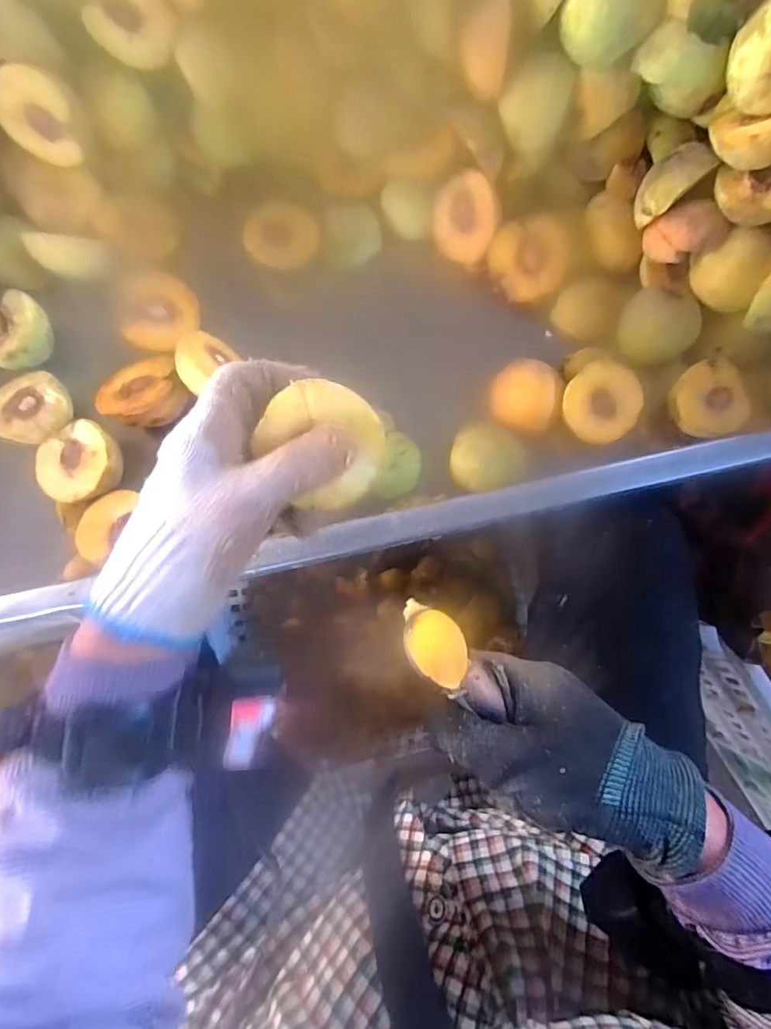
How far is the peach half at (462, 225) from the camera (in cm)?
42.9
